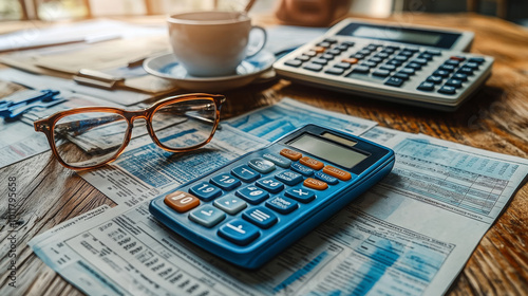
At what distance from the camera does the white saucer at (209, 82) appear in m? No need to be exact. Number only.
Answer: 0.52
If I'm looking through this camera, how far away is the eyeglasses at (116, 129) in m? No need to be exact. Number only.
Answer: 0.47
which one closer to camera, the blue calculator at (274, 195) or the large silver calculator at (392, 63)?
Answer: blue calculator
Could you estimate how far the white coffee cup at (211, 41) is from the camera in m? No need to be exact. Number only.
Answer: 0.51
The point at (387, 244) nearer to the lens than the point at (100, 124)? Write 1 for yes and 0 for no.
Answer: 1
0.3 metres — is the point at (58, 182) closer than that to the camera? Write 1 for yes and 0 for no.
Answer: 0
